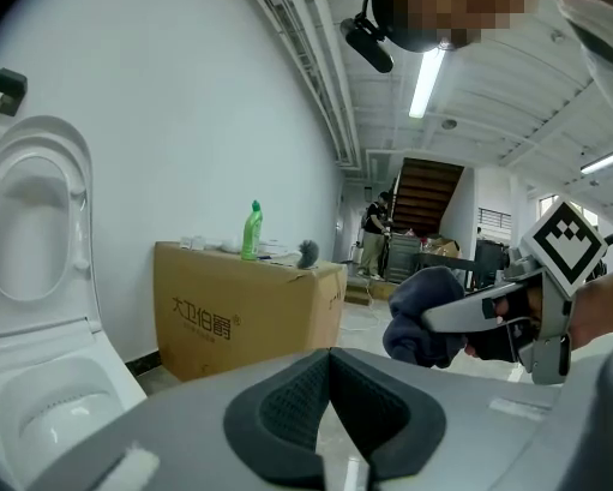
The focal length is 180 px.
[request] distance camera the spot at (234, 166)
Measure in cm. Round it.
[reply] 114 cm
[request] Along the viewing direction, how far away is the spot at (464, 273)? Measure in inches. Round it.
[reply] 92 in
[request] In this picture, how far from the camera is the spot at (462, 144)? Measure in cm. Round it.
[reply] 222 cm
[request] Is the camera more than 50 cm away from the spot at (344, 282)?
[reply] Yes
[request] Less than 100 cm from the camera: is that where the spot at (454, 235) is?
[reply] No
